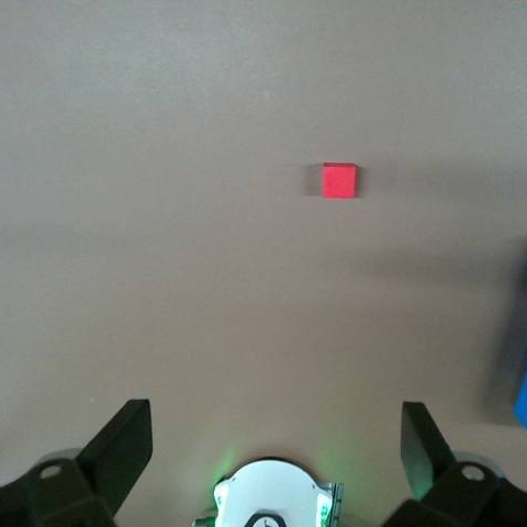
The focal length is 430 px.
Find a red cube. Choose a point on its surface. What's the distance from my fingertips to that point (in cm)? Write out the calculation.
Where the fingertips would meet: at (277, 429), depth ~ 16.4 cm
Red cube: at (338, 175), depth ~ 47.6 cm
Forward = object depth - fingertip depth = 47.6 - 16.4 = 31.2 cm
Right of the fingertips ~ 4.9 cm
Down from the fingertips ~ -16.6 cm
Distance = sqrt(forward**2 + right**2 + down**2) = sqrt(31.2**2 + 4.9**2 + (-16.6)**2) = 35.7 cm
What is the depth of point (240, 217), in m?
0.517
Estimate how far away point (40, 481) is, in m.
0.101
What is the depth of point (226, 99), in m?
0.470
